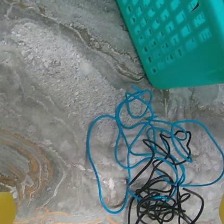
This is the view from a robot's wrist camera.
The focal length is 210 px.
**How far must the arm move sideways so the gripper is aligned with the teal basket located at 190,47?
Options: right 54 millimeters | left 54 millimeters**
right 54 millimeters

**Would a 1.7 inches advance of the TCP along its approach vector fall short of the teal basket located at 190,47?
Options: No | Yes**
Yes

